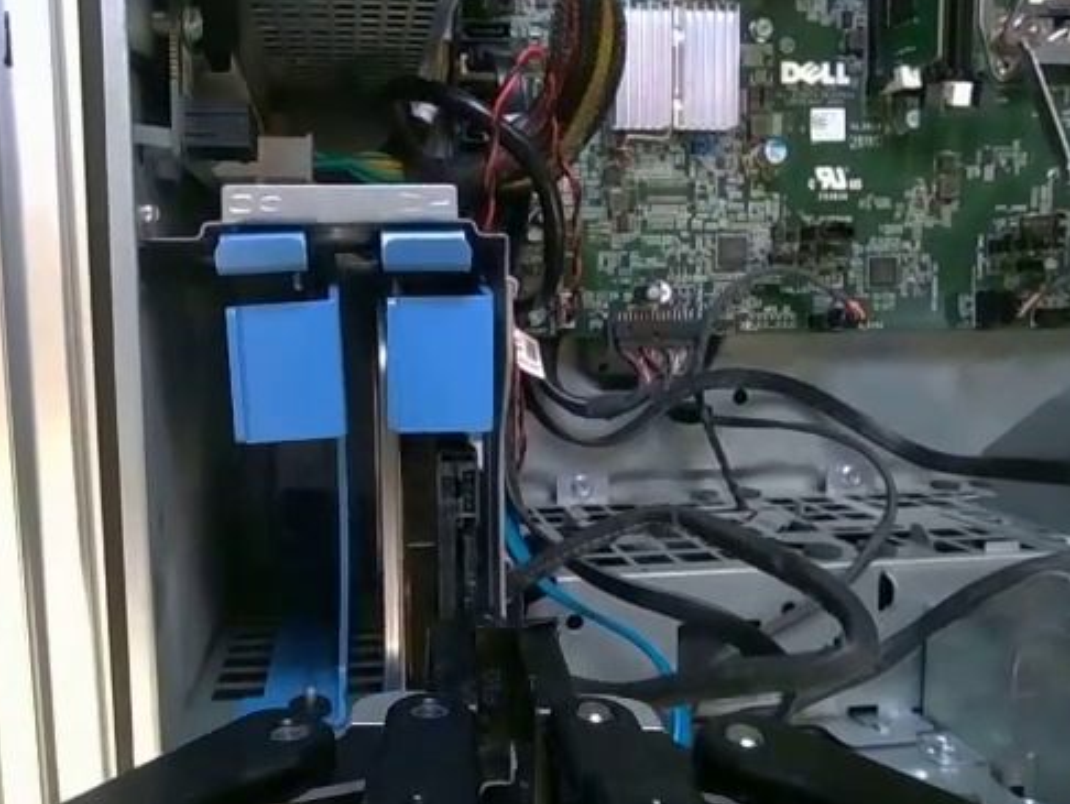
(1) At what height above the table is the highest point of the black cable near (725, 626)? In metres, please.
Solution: 0.13 metres.
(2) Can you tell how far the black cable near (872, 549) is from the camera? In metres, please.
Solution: 0.24 metres.
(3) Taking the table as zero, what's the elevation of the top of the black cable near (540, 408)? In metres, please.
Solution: 0.07 metres.
